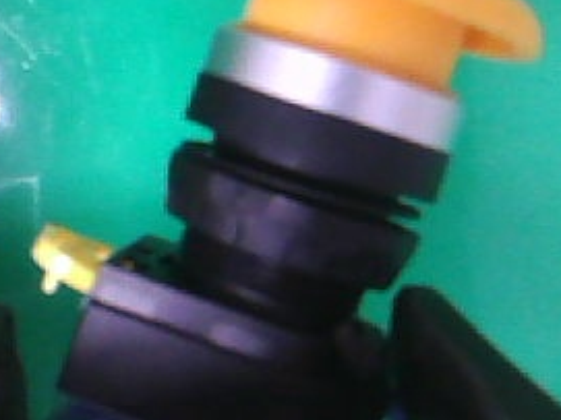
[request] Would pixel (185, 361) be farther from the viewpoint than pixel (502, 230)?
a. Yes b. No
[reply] b
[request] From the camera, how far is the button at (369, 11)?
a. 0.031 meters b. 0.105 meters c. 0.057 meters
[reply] b
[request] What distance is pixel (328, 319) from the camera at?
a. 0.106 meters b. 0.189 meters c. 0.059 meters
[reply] a
